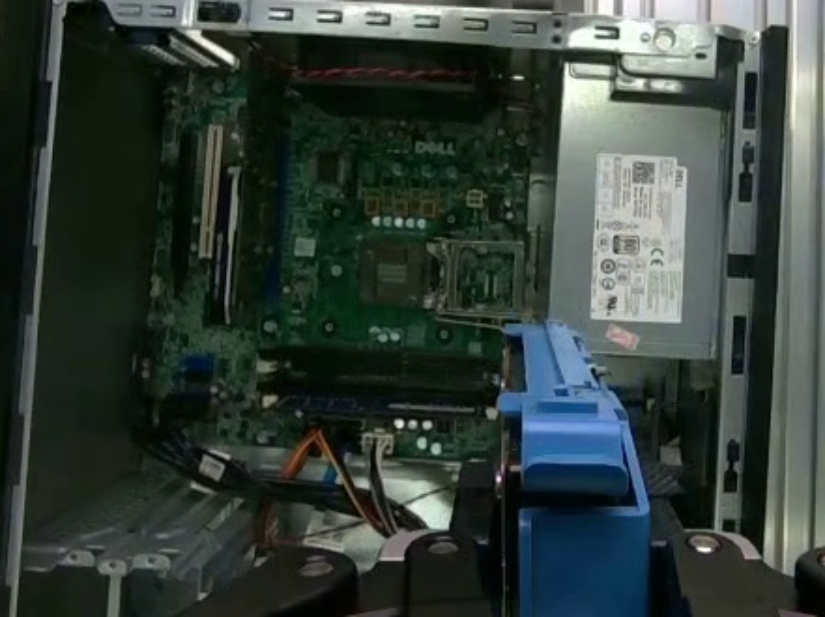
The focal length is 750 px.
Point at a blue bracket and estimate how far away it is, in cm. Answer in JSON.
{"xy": [584, 503], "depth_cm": 12.4}
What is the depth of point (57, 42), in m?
0.337
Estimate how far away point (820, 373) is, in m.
0.508
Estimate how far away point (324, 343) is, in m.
0.481
